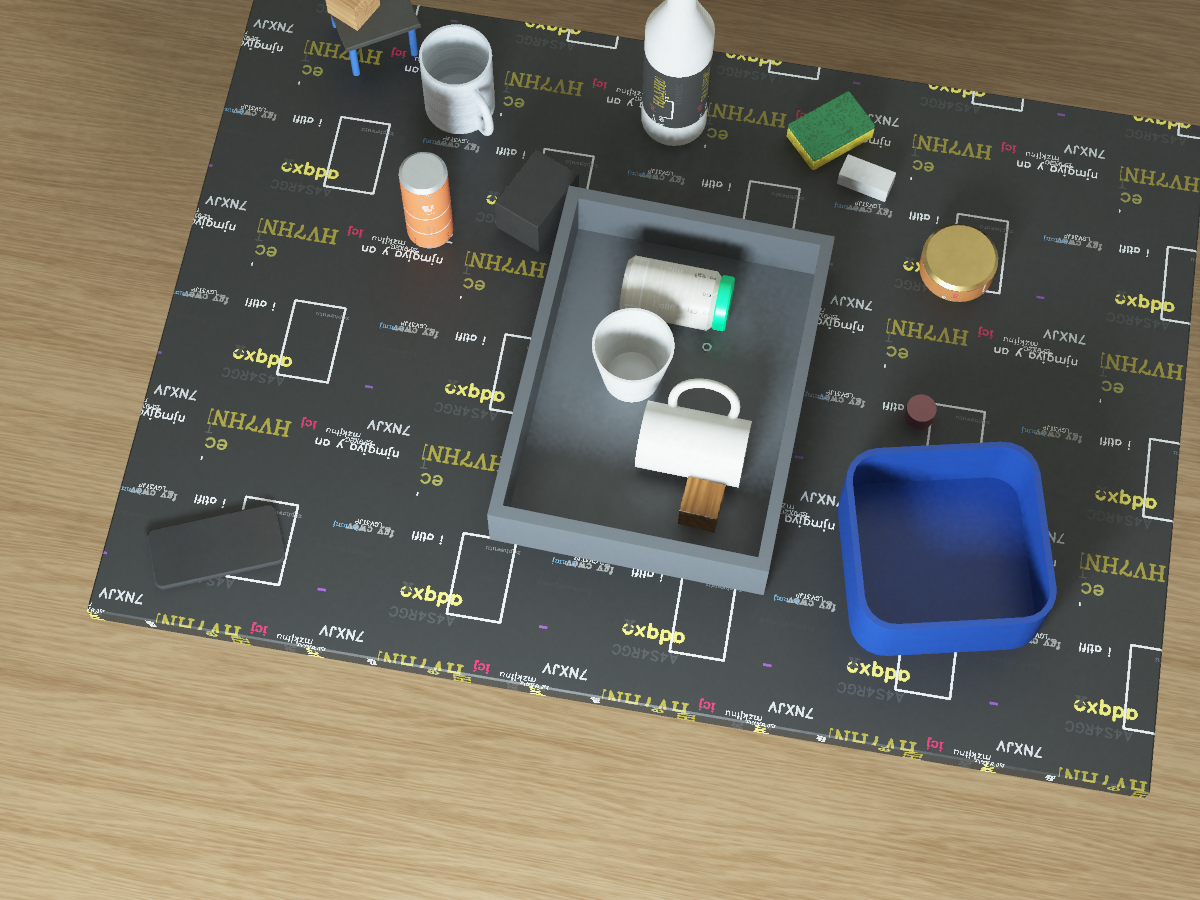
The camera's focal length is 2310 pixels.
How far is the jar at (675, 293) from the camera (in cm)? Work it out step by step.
Real size ≈ 11.9 cm
Edge pixels: (623, 283), (730, 304)
Apparent size = sqrt((730 - 623)^2 + (304 - 283)^2) = 109 px
Distance = focal length * real size / apparent size = 2310 * 11.9 / 109 = 252.2 cm
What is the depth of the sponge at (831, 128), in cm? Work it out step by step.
Real size ≈ 9.3 cm
Edge pixels: (796, 149), (864, 111)
Apparent size = sqrt((864 - 796)^2 + (149 - 111)^2) = 78 px
Distance = focal length * real size / apparent size = 2310 * 9.3 / 78 = 275.4 cm
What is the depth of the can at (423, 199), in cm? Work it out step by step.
Real size ≈ 5.1 cm
Edge pixels: (403, 202), (449, 197)
Apparent size = sqrt((449 - 403)^2 + (202 - 197)^2) = 46 px
Distance = focal length * real size / apparent size = 2310 * 5.1 / 46 = 256.1 cm
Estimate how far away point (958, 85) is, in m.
3.567
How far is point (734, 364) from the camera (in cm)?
257.0
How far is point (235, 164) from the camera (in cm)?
266.5
